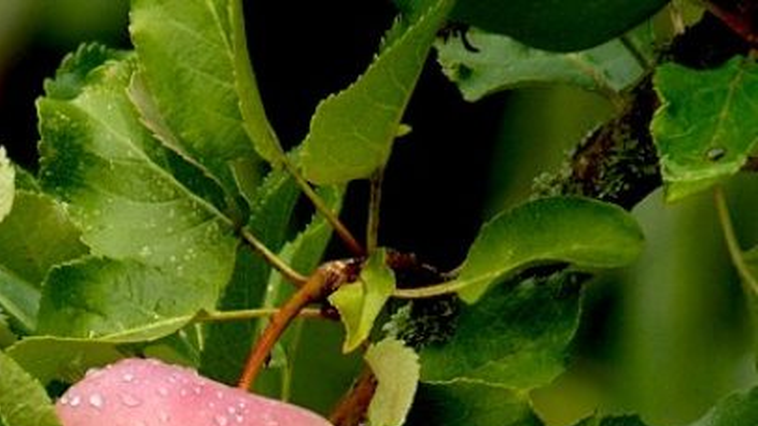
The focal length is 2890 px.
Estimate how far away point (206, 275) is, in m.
0.550
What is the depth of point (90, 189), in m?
0.561
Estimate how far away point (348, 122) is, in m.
0.516
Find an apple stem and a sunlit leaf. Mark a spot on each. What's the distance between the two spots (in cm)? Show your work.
Apple stem: pixel (294, 309), depth ≈ 54.6 cm
Sunlit leaf: pixel (129, 184), depth ≈ 56.1 cm
Offset in the image plane ≈ 4.0 cm
Depth offset = 56.1 − 54.6 = 1.5 cm
Distance = √(offset in the image plane² + depth offset²) = √(4.0² + 1.5²) = 4.3 cm
